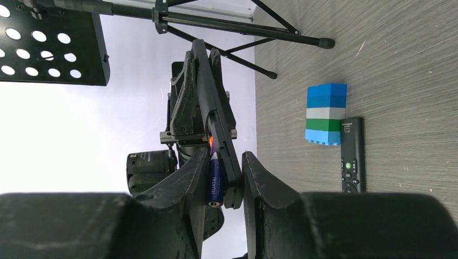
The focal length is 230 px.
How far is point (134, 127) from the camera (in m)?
0.723
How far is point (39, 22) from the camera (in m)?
0.447
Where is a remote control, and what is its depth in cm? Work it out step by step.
Position in the image: (352, 157)
Endpoints: (341, 155), (364, 154)
Apparent span = √((364 − 341)² + (155 − 154)²) = 23 px
Physical span ≈ 3.5 cm
Distance = focal length × physical span / apparent span = 230 × 3.5 / 23 = 35.0 cm
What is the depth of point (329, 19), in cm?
42.2
